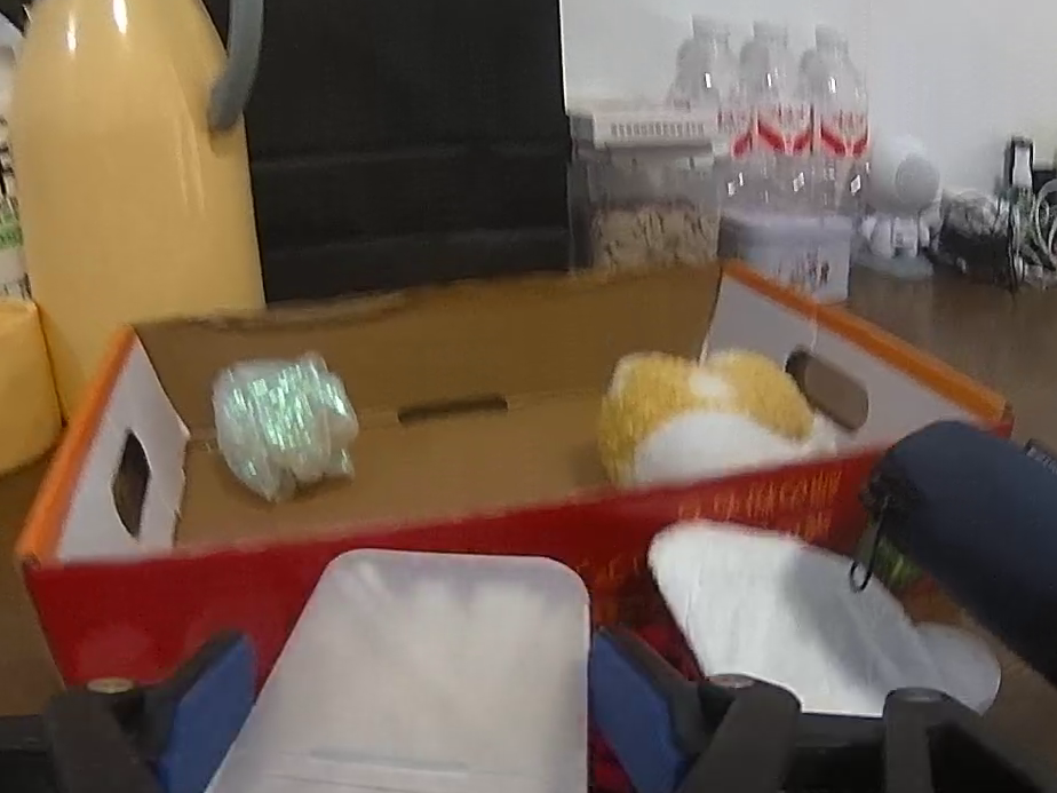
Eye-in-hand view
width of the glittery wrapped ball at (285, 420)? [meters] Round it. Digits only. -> 0.06
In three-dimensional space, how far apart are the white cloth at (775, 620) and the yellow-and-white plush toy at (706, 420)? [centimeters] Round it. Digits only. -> 12
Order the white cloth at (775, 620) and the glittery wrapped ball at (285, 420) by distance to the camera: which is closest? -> white cloth
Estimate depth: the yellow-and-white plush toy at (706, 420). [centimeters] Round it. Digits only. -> 31
